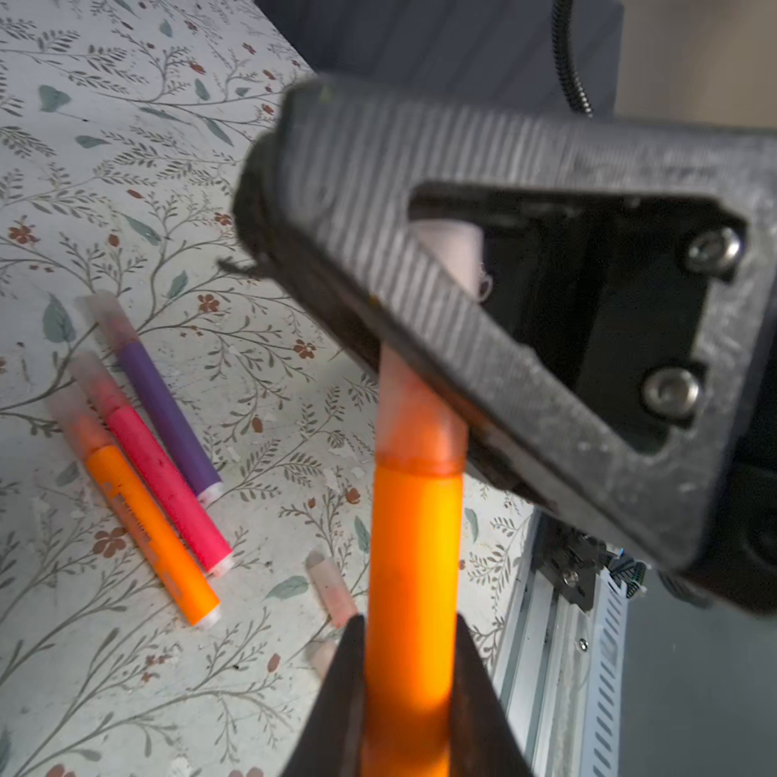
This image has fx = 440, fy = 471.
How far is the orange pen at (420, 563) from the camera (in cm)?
7.1
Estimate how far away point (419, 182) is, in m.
0.051
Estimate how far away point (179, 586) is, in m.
0.209
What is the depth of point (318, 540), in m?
0.276
